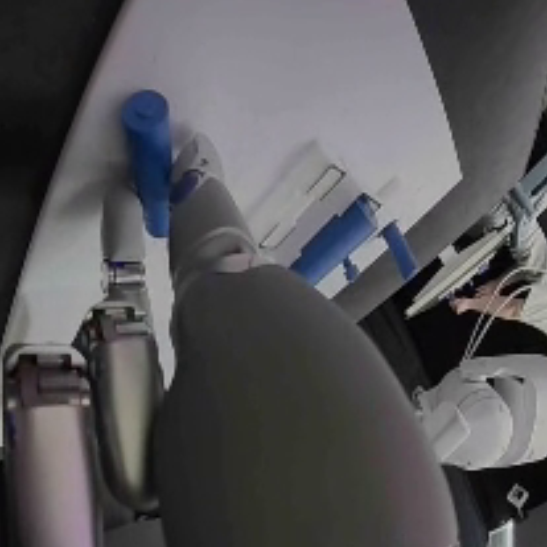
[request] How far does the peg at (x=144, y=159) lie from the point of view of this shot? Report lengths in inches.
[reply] Around 4.1 in.
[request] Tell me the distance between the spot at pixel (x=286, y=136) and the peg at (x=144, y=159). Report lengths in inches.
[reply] Around 2.9 in.
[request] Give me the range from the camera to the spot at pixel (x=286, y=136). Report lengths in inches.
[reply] Around 6.2 in.
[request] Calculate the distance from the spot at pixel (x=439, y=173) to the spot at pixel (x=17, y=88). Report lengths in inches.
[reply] Around 13.3 in.
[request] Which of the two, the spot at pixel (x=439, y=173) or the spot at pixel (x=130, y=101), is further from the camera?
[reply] The spot at pixel (x=439, y=173).
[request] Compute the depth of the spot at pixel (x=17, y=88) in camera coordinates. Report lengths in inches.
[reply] Around 3.0 in.
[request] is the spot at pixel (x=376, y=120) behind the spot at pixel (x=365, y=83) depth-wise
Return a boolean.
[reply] True
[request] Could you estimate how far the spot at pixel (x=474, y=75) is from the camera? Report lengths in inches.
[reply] Around 8.9 in.
